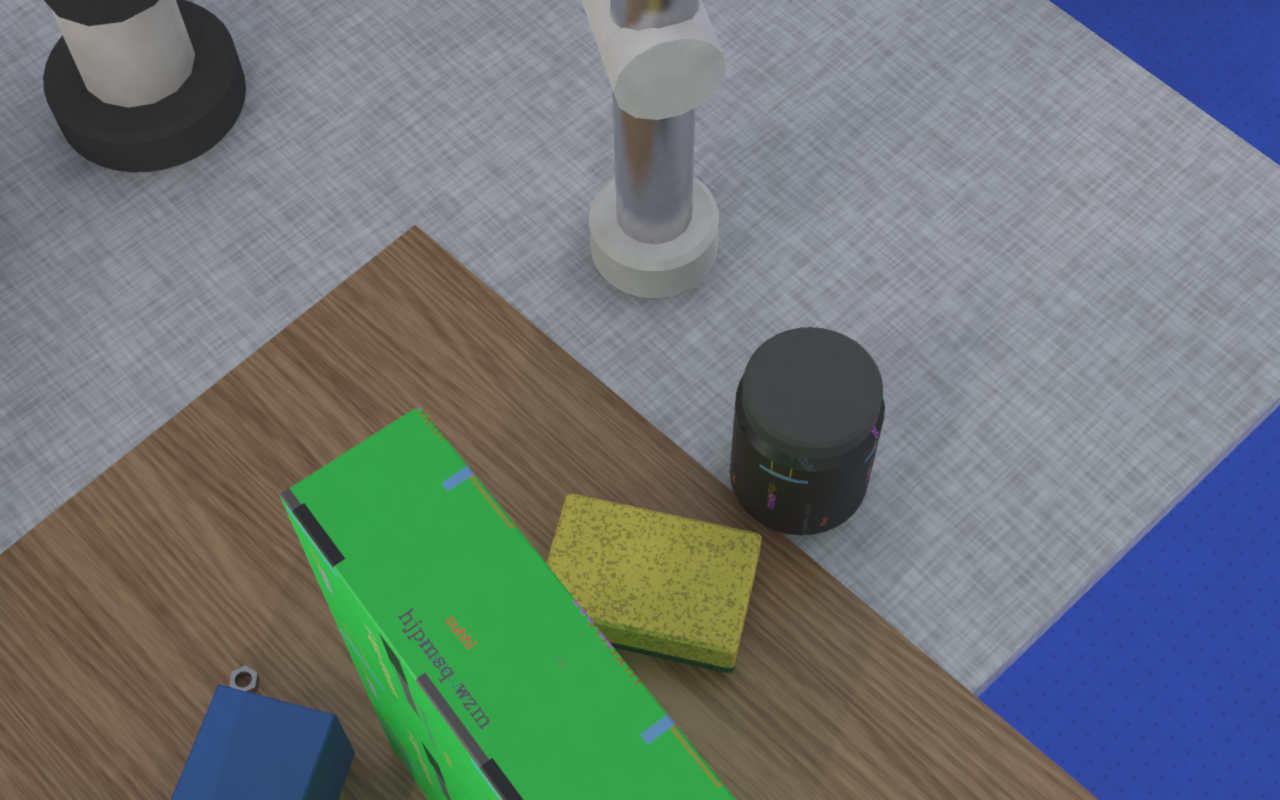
**Question:** Are the camera and the sponge seen at (657, 579) separated by more than 40 centimeters? Write 1 for yes and 0 for no.
**Answer:** 1

**Question:** Camera-to-jar seen at (806, 430) range? In centimeters, please.
**Answer:** ~78.7 centimeters

**Question:** Which sits further from the lens, the nut seen at (243, 673) or point (407, 104)?
**Answer:** point (407, 104)

**Question:** How far is point (1003, 427) from where the picture was taken? In centimeters, please.
**Answer:** ~89.9 centimeters

**Question:** I want to know how far point (225, 792) is from the camera. In centimeters, please.
**Answer:** ~74.5 centimeters

**Question:** Is point (361, 686) out past 160 centimeters from the camera? Write 1 for yes and 0 for no.
**Answer:** 0

**Question:** Looking at this photo, what's the depth of point (976, 281)? In centimeters, please.
**Answer:** ~94.6 centimeters

**Question:** How far away from the viewer does point (186, 87) sit? In centimeters, please.
**Answer:** ~97.7 centimeters

